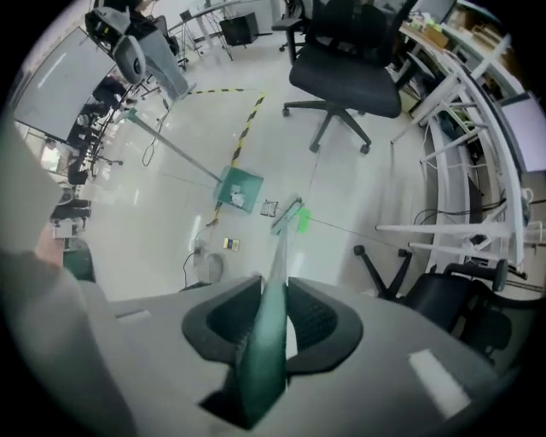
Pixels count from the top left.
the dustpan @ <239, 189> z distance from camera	796 mm
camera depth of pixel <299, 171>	793 mm
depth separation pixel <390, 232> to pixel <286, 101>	144 mm
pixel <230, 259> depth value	795 mm
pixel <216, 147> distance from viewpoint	867 mm
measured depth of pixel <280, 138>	823 mm
